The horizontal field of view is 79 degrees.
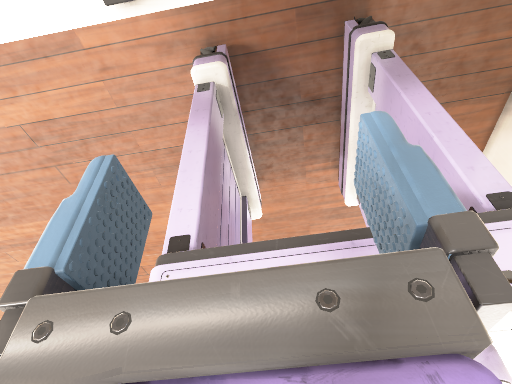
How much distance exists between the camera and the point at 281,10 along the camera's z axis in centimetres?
95.3

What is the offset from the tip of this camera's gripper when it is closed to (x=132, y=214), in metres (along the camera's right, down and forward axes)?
(-0.046, 0.019, -0.002)

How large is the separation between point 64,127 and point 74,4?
1.121 meters

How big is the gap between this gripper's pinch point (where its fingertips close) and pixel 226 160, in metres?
0.921

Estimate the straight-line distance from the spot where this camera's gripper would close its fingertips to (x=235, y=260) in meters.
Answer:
0.319

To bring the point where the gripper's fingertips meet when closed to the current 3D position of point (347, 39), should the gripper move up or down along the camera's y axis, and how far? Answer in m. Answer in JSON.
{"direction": "up", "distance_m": 0.450}

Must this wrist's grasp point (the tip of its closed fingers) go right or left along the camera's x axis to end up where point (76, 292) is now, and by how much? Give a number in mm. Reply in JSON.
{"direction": "left", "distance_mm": 36}

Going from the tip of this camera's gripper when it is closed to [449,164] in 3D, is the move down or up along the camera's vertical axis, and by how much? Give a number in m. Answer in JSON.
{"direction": "up", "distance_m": 0.039}

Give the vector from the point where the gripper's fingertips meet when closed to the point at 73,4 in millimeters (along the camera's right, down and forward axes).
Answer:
(-159, -160, 147)

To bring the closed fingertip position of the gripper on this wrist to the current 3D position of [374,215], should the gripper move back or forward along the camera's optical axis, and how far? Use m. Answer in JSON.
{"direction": "back", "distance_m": 0.020}

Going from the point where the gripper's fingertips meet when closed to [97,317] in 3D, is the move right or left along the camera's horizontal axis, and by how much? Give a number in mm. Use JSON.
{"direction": "left", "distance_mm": 28}

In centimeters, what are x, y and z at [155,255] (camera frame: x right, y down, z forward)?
(-62.4, 39.4, 191.1)

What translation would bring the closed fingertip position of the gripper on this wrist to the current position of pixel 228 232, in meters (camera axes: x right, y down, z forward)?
(-0.074, 0.127, 0.765)

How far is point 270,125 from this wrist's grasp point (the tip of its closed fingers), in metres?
1.157

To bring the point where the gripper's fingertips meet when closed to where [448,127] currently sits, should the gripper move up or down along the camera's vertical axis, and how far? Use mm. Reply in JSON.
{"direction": "up", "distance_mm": 116}

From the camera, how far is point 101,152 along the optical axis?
1.320 meters

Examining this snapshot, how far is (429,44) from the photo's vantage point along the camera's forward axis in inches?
41.21

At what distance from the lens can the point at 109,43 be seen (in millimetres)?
1002

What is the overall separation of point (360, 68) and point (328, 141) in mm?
458

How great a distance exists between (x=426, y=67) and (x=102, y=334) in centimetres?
131.4
